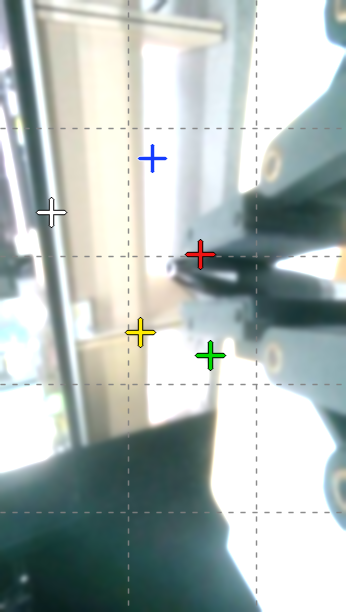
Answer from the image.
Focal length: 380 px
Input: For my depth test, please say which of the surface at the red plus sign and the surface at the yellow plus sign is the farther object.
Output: The surface at the yellow plus sign
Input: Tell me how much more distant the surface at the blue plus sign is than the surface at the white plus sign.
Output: ~95 cm
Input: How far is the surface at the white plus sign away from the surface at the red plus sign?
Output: ~138 cm
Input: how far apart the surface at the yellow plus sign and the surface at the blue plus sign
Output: ~113 cm
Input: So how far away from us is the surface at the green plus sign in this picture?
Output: ~203 cm
